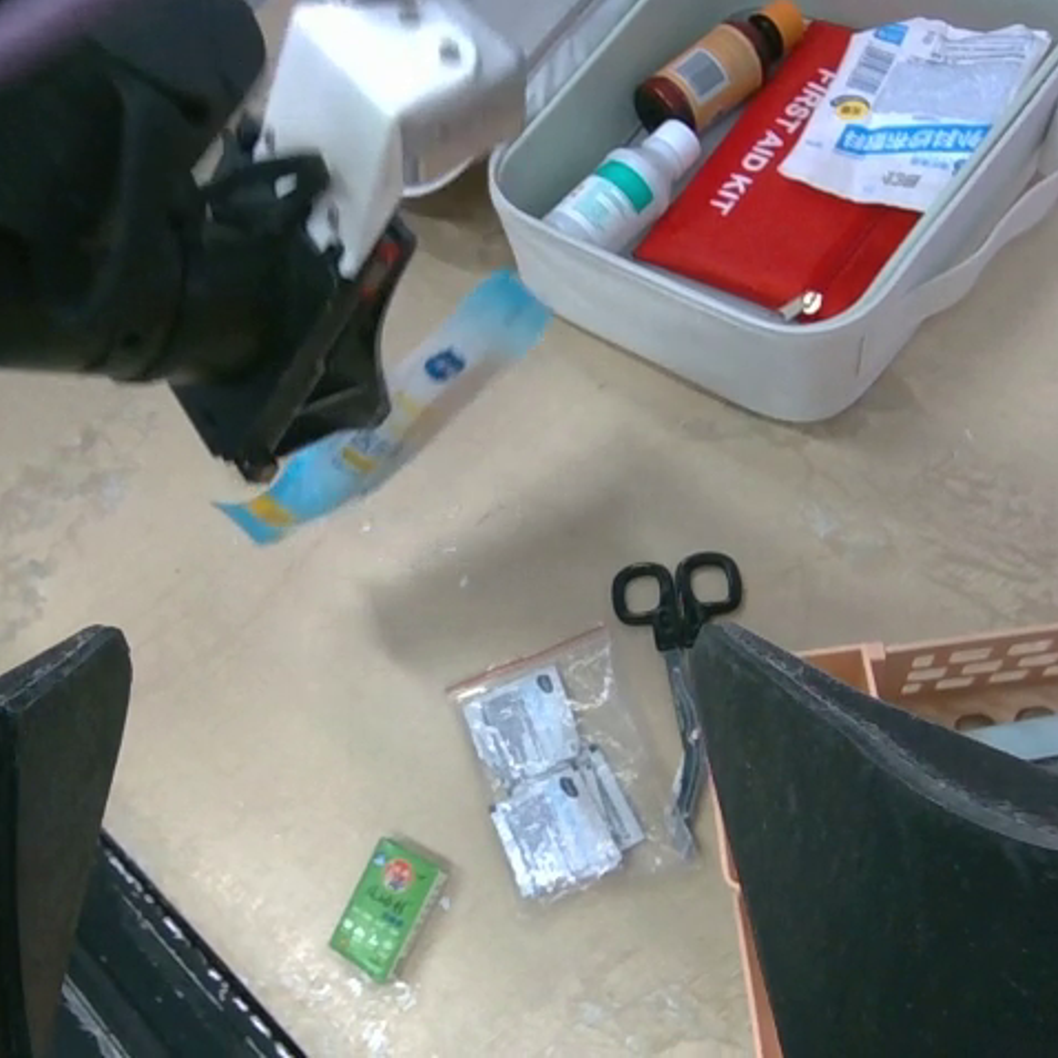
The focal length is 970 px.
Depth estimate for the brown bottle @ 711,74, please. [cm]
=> Measured from the camera, the brown bottle @ 711,74 is 54.7 cm away.
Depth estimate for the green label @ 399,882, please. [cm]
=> Measured from the camera, the green label @ 399,882 is 45.7 cm away.
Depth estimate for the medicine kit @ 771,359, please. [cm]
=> Measured from the camera, the medicine kit @ 771,359 is 45.1 cm away.
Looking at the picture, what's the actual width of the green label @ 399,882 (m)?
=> The breadth of the green label @ 399,882 is about 0.035 m.
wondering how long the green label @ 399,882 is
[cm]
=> The longest visible dimension of the green label @ 399,882 is 5.8 cm.
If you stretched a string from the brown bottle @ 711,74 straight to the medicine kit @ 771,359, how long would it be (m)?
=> The Euclidean distance from the brown bottle @ 711,74 to the medicine kit @ 771,359 measures 0.206 m.
